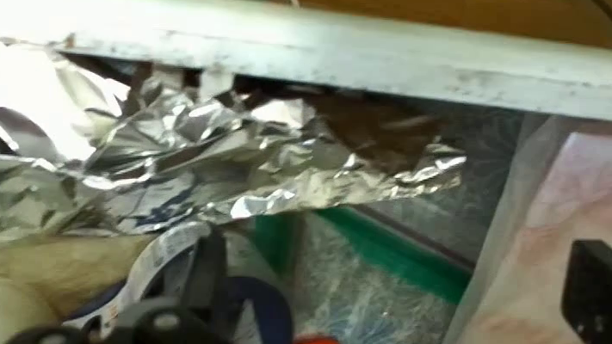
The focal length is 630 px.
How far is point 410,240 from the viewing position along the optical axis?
0.300m

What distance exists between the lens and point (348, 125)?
24.2 cm

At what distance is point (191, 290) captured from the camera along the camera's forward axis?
0.127 metres

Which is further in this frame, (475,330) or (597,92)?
(475,330)

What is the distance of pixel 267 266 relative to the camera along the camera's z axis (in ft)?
0.823

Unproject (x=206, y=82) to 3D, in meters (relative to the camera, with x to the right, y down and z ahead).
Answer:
(-0.031, -0.028, 0.196)

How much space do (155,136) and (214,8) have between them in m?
0.084

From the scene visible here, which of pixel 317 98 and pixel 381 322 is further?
pixel 381 322

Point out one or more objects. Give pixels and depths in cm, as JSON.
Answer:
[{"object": "open drawer", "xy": [269, 38], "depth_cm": 18.3}, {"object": "blue-and-white tape roll", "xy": [256, 309], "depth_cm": 23.9}, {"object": "green zip strip", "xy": [403, 249], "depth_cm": 30.0}, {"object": "pale flat packet", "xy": [582, 200], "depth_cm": 25.4}]

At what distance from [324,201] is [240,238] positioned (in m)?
0.040

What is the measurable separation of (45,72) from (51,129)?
2.3cm

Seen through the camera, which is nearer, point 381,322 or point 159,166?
point 159,166

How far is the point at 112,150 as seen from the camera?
0.801 feet

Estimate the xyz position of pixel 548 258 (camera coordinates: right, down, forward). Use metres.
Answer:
(0.101, 0.036, 0.270)

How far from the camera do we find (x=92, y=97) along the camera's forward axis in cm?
25.0

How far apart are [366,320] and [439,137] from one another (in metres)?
0.106

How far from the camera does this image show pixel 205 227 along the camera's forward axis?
0.848 ft

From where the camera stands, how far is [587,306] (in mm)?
152
